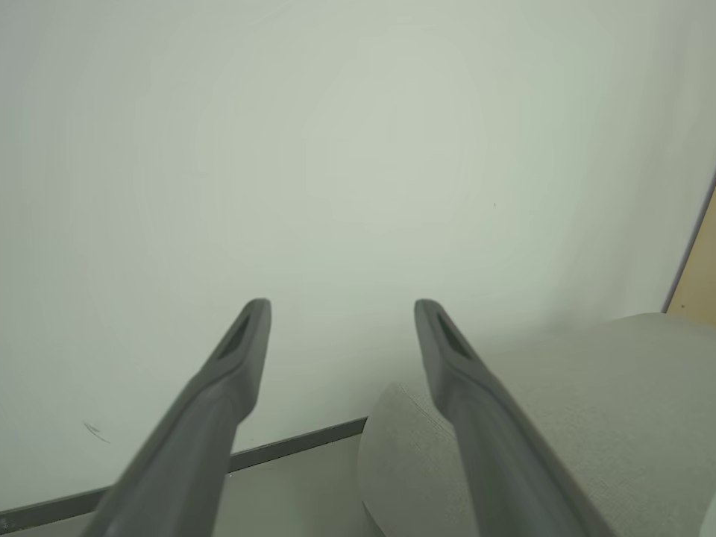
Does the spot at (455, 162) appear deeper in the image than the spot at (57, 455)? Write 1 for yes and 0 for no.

1

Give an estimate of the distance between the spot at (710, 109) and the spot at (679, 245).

approx. 57.7 cm

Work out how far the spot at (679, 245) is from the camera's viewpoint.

approx. 161.7 cm

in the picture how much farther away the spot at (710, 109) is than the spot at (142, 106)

approx. 87.5 cm

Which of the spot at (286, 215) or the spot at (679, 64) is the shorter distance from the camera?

the spot at (286, 215)

